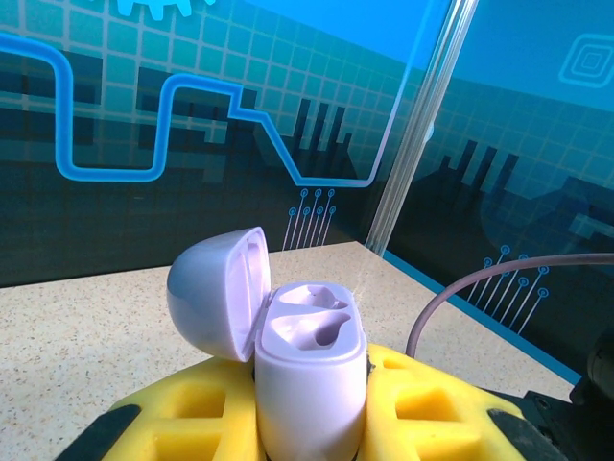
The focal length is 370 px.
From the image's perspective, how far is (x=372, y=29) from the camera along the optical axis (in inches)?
25.74

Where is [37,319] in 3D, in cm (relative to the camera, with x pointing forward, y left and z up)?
(43.1, 31.4, -10.4)

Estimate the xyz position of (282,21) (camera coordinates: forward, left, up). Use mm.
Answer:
(546, 36, 306)

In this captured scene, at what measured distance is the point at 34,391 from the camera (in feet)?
1.152

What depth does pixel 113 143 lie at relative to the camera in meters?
0.477

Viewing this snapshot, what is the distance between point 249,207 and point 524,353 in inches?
21.18

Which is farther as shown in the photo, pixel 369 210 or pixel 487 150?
pixel 369 210

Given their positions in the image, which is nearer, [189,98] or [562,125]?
[189,98]

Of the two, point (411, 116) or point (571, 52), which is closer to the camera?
point (571, 52)

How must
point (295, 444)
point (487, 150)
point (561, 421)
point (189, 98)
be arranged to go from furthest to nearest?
1. point (487, 150)
2. point (189, 98)
3. point (561, 421)
4. point (295, 444)

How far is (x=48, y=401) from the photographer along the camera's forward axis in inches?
13.63

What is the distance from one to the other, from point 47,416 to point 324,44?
60.6 cm

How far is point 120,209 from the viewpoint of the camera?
0.519 meters

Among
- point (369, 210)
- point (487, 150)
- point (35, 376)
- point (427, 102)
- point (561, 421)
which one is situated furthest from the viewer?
point (369, 210)

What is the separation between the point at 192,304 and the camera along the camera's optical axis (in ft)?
0.201

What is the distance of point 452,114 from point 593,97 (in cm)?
24.3

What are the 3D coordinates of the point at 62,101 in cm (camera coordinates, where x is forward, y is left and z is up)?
(42.4, 28.0, 14.7)

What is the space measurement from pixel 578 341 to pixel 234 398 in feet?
2.507

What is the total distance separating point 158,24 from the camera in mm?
450

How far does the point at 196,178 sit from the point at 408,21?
0.494 meters

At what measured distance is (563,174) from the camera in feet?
2.095

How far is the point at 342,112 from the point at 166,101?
1.081 feet

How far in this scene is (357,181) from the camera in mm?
811
